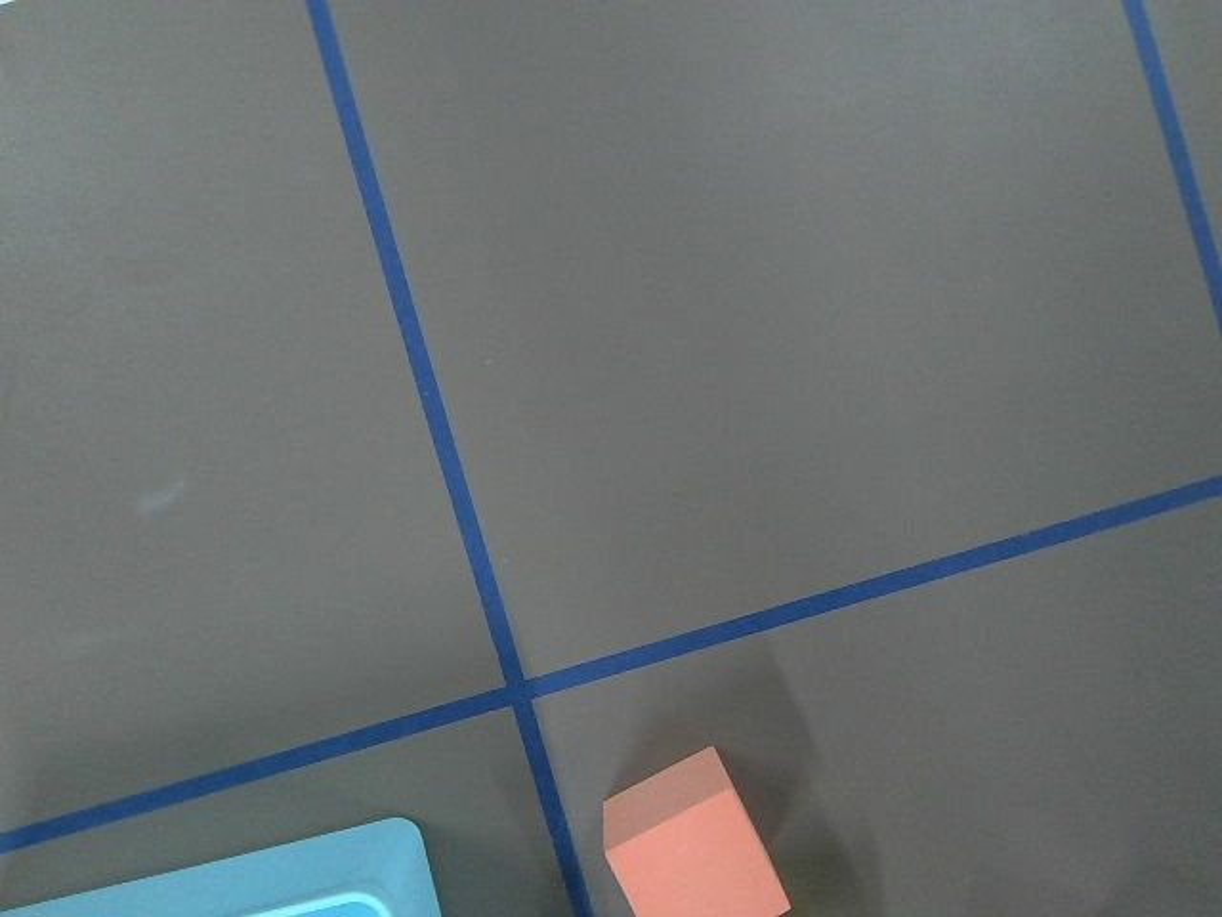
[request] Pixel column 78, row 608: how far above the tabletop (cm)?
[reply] 0 centimetres
